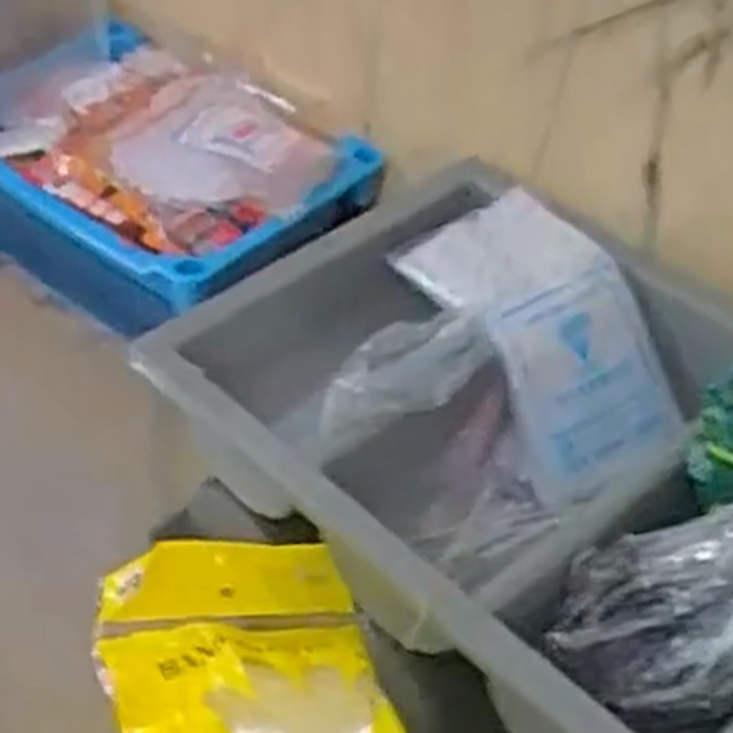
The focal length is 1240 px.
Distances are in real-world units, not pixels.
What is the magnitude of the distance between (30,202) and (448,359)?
14.78 inches

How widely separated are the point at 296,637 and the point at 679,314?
0.982 feet

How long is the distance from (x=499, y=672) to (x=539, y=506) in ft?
0.566

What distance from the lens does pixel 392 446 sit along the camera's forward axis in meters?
0.690

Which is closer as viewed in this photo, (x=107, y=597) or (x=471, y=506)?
(x=107, y=597)

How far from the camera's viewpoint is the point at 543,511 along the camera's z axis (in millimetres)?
724

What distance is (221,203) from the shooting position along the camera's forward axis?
861mm

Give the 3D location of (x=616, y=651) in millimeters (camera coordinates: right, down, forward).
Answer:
(114, 132, 586)

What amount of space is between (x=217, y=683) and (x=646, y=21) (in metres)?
0.428

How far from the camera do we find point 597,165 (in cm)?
83.3

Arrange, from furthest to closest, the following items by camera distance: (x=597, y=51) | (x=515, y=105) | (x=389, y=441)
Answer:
(x=515, y=105)
(x=597, y=51)
(x=389, y=441)

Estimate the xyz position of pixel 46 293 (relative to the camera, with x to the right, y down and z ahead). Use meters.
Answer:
(-0.252, -0.058, 0.954)

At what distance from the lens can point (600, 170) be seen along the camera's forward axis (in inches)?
32.79

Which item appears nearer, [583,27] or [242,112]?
[583,27]

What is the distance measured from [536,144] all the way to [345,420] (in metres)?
0.294

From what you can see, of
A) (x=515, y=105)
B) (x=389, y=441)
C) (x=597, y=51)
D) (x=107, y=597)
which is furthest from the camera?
(x=515, y=105)

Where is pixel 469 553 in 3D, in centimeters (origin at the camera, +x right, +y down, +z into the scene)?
(5.8, 10.7, 71.5)

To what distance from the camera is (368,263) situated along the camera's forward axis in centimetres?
76.4

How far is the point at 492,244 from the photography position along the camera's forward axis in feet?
2.470

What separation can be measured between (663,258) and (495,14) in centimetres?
19.1

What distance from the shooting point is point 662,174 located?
2.549 feet

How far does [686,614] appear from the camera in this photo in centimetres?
59.0

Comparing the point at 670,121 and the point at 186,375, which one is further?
the point at 670,121
